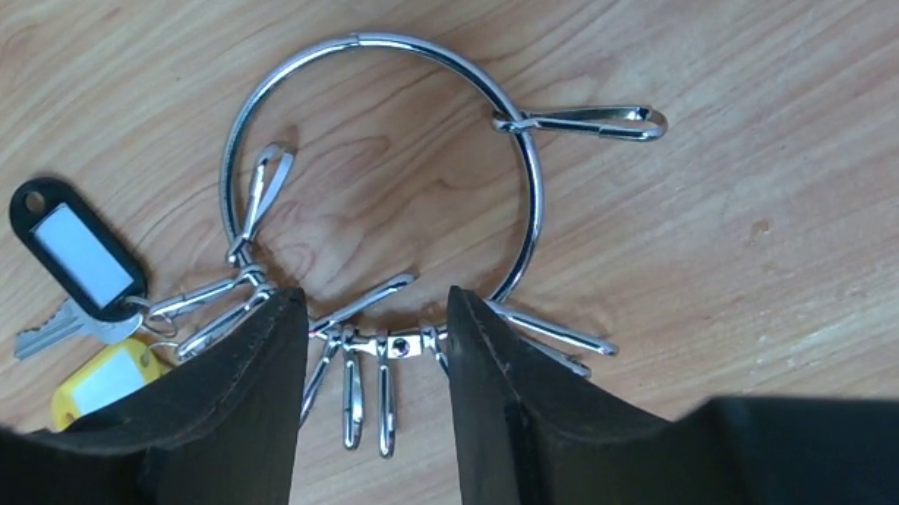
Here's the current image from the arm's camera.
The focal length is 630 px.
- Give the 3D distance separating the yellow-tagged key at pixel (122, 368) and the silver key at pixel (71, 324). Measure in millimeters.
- 21 mm.
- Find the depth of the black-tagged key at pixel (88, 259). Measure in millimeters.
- 181 mm.
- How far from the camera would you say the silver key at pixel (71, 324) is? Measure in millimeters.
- 194 mm.
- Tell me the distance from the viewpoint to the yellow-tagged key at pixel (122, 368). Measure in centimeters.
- 19.3 cm.
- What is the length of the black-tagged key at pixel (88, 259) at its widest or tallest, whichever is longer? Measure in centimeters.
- 4.8 cm.
